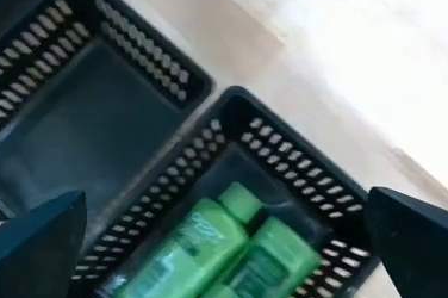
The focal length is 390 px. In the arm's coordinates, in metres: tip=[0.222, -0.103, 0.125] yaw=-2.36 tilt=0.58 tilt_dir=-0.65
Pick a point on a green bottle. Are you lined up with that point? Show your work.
Green bottle: at (205, 242)
Spot straight below the gripper: (235, 221)
Offset right in the picture ~ -0.017 m
Offset up in the picture ~ -0.011 m
Picture right, in the arm's axes = (cos(yaw), sin(yaw)) = (cos(-2.36), sin(-2.36)) = (-0.710, -0.704)
Picture up, in the arm's axes = (-sin(yaw), cos(yaw)) = (0.704, -0.710)
Move = offset right * picture right + offset up * picture up = -0.017 * (-0.710, -0.704) + (-0.011) * (0.704, -0.710) = (0.004, 0.020) m
Goal = tip + move = (0.222, -0.103) + (0.004, 0.020) = (0.226, -0.083) m
Length of the move = sqrt(0.004**2 + 0.020**2) = 0.02040 m
Lined up (within 0.02 m)? 0.02040 >= 0.02, so no
